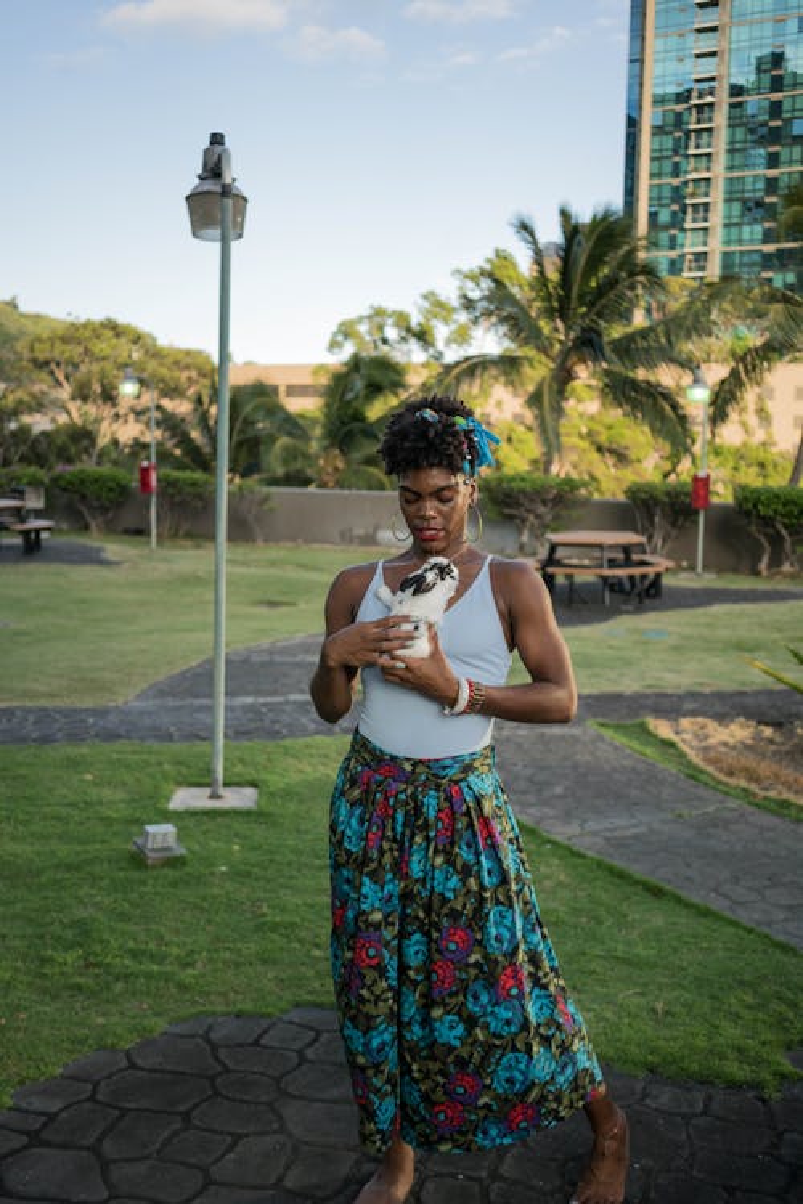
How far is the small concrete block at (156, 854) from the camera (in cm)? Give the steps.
Endpoints: (132, 851), (185, 859)
True size: about 23.5 cm
Size in the image = sqrt((185 - 132)^2 + (859 - 851)^2) = 54 px
Focal length: about 1110 px
Distance = focal length * true size / size in the image = 1110 * 23.5 / 54 = 483.1 cm
